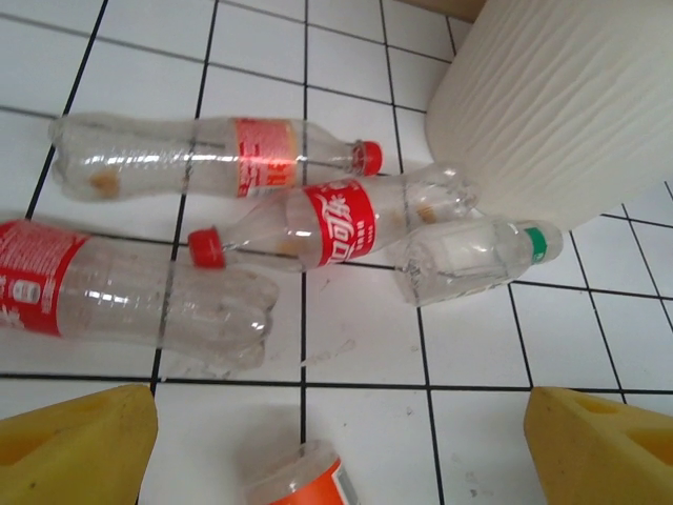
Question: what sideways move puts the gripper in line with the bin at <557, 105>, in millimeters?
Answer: Right: 162 mm.

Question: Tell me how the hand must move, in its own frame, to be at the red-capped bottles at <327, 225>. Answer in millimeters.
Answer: Left: 7 mm, then down: 39 mm, then forward: 201 mm.

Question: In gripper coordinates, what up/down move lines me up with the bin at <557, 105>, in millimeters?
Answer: Up: 35 mm.

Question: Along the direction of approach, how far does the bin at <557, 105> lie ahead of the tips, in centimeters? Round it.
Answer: 25 cm.

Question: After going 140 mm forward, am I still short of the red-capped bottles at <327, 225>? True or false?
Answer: True.

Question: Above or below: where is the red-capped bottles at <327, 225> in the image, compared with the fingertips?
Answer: Above.

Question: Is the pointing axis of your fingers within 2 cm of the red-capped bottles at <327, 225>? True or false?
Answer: False.

